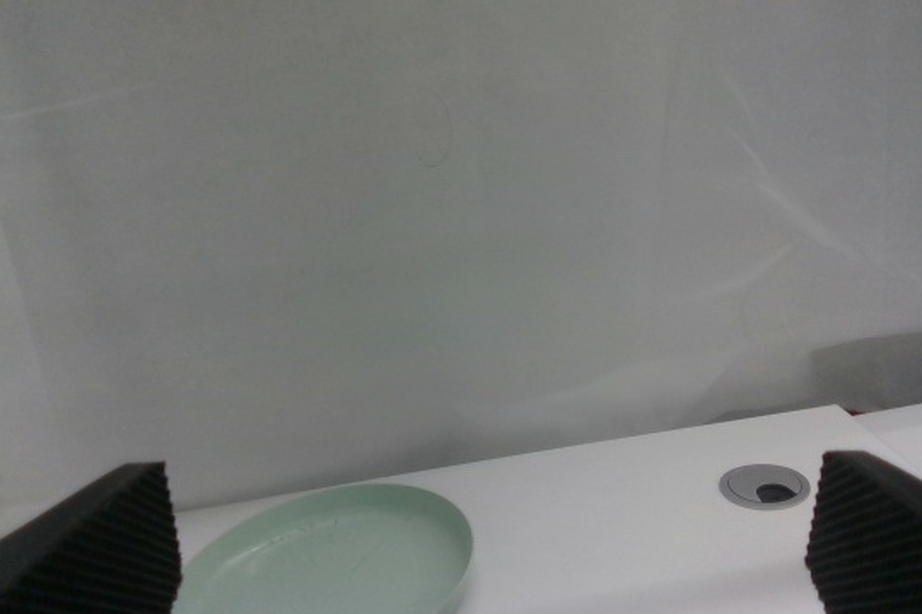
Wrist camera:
Starting from the centre of the picture, which direction leads toward the round grommet, right or left?
right

Would swinging the camera left bring the round grommet closer to the middle of the image?
no

